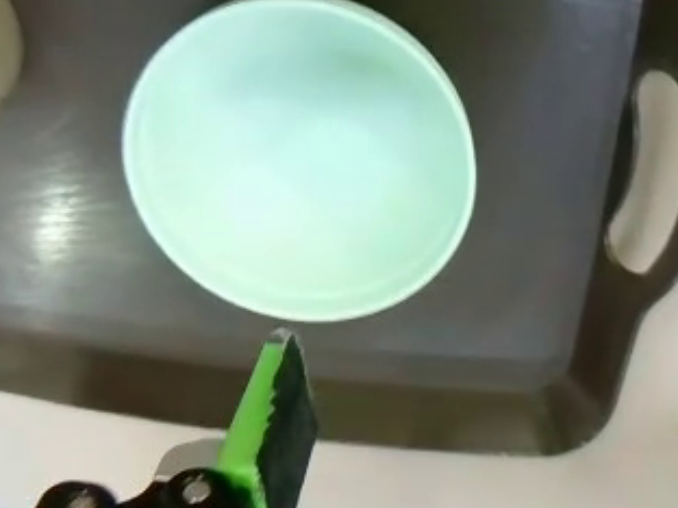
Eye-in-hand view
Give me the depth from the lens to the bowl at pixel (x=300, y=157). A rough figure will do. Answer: 0.29 meters
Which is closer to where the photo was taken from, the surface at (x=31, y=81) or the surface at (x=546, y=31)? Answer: the surface at (x=546, y=31)
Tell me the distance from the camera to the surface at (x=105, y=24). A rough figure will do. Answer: 0.29 meters
